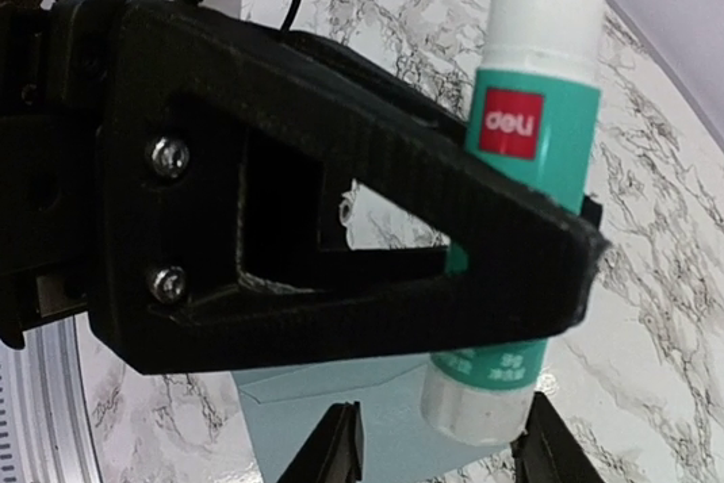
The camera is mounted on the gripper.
(1) sideways move needed to align with the green glue stick near (536,98)? Roughly is fine.
Solution: right: 14 mm
(2) What depth would a depth sensor at the camera report for the green glue stick near (536,98)? Roughly is fine.
Solution: roughly 61 mm
